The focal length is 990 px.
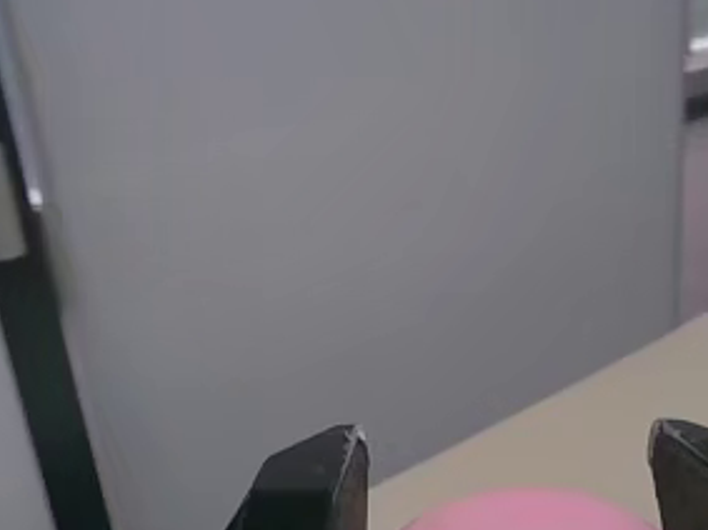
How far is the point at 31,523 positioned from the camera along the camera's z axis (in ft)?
2.465

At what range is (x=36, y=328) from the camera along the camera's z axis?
719 mm

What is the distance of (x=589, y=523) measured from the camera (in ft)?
0.273

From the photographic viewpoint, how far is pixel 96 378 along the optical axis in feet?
2.526

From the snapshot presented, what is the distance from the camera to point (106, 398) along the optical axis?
779 millimetres

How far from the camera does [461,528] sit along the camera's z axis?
3.31 inches

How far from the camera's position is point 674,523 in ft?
0.285

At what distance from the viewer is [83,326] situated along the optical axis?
0.755 metres
